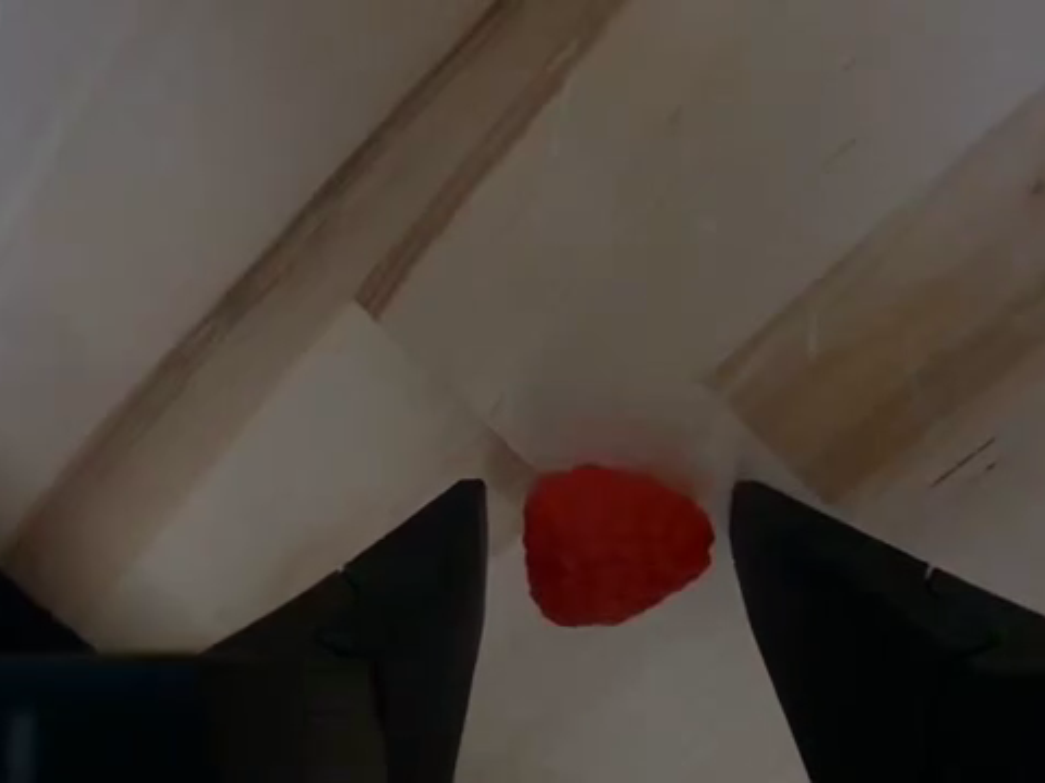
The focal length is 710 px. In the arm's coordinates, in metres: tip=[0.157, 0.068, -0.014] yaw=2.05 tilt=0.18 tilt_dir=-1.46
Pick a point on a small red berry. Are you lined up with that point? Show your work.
Small red berry: at (612, 547)
Going straight down, the gripper lands at: (611, 520)
Error right in the image ≈ 0.001 m
Error up in the image ≈ 0.003 m
Image right, in the arm's axes = (cos(yaw), sin(yaw)) = (cos(2.05), sin(2.05)) = (-0.461, 0.887)
Image up, in the arm's axes = (-sin(yaw), cos(yaw)) = (-0.887, -0.461)
Move = error right × image right + error up × image up = 0.001 × (-0.461, 0.887) + 0.003 × (-0.887, -0.461) = (-0.003, 0.000) m
Goal = tip + move = (0.157, 0.068) + (-0.003, 0.000) = (0.154, 0.068) m
Length of the move = √((-0.003)² + 0.000²) = 0.003 m
Lined up (within 0.02 m)? 0.003 < 0.02, so yes
